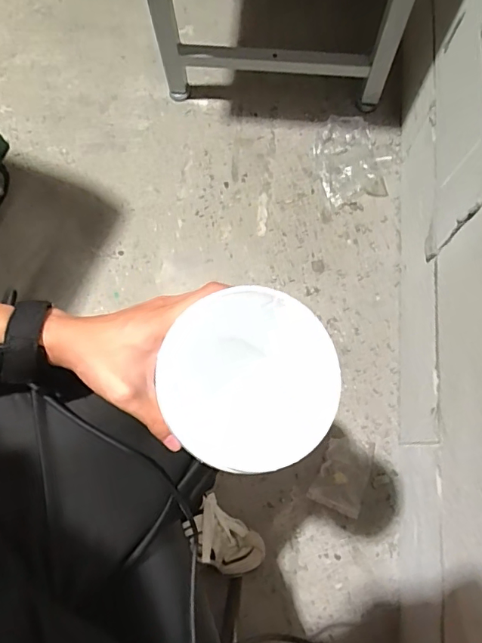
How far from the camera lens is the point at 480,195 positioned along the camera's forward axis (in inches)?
24.52

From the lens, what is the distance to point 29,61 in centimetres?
101.4

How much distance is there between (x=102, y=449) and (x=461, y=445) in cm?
46.8

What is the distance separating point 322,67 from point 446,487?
2.561 feet

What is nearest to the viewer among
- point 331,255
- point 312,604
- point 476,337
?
point 476,337

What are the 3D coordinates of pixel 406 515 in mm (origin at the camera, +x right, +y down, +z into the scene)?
(293, 343, 841)

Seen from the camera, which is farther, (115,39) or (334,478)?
(115,39)

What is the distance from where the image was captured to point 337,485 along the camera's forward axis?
86.4 centimetres

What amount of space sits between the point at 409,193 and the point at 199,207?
42.8 cm

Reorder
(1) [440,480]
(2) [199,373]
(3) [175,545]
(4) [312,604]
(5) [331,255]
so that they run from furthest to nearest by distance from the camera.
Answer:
(5) [331,255] > (4) [312,604] > (1) [440,480] > (3) [175,545] > (2) [199,373]

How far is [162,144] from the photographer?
3.291ft

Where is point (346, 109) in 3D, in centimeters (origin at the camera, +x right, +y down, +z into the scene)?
(22.6, -45.4, 101.9)

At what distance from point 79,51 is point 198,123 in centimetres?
29.2

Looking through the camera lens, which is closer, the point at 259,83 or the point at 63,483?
the point at 63,483

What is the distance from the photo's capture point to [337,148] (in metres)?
1.00

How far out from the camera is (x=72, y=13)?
101.9 cm

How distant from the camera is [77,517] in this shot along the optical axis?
1.324 feet

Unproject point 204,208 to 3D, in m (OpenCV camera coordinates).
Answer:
(-0.075, -0.231, 0.971)

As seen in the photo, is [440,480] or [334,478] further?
[334,478]

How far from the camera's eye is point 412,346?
35.89 inches

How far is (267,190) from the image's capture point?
985mm

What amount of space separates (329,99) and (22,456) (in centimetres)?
94.3

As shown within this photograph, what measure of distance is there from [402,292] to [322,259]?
17.1 centimetres
